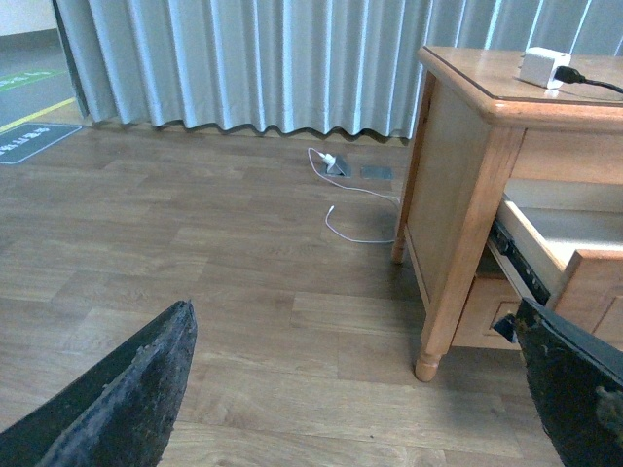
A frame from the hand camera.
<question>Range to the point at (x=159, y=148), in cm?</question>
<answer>roughly 169 cm</answer>
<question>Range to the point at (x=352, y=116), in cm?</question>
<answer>roughly 177 cm</answer>
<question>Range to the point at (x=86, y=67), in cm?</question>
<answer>roughly 168 cm</answer>
